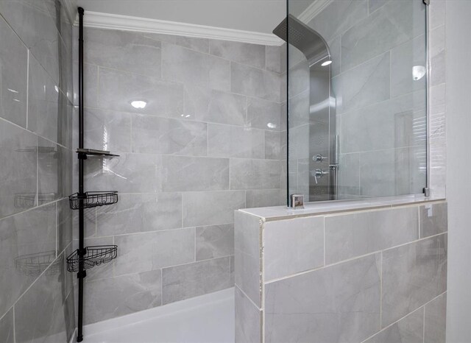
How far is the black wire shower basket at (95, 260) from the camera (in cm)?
126.4
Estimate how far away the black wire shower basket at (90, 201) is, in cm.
124.8
